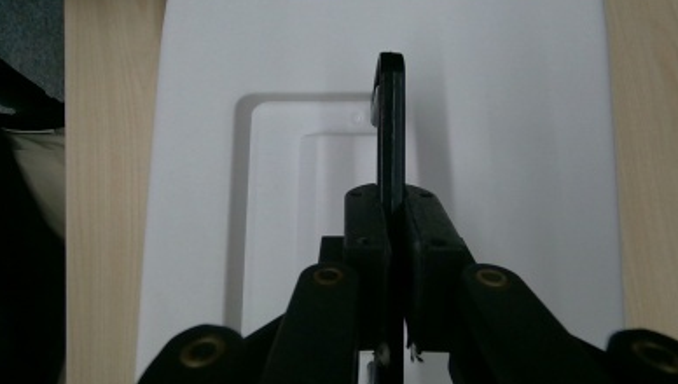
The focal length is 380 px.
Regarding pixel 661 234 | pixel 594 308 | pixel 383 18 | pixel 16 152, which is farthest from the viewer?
pixel 16 152

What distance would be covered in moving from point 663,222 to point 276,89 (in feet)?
1.01

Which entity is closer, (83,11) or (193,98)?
(193,98)

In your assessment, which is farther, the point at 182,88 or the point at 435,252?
the point at 182,88

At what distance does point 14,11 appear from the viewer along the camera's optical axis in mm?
1053

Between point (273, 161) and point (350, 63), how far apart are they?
46mm

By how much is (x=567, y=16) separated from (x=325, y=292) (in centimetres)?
13.2

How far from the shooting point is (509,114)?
0.13 m

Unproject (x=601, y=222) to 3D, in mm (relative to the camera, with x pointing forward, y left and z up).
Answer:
(118, -84, -10)

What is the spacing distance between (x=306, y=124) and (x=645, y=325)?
301 mm

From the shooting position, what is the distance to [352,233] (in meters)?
0.08

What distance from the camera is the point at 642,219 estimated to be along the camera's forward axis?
282 millimetres

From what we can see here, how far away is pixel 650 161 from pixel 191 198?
33.0 cm

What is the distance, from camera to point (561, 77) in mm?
128

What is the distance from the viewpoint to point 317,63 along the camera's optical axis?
0.14 m

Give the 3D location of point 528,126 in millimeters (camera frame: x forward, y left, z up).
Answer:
(128, -65, 22)

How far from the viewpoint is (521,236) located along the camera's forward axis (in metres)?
0.12

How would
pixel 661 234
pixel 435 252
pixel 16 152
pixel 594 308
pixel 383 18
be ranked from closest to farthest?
pixel 435 252, pixel 594 308, pixel 383 18, pixel 661 234, pixel 16 152

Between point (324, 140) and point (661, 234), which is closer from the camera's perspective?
point (324, 140)

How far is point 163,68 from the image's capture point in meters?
0.15

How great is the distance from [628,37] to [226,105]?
1.069 ft

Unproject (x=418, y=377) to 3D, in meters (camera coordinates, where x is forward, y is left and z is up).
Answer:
(0.114, -0.024, -0.056)

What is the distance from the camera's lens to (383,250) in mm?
74
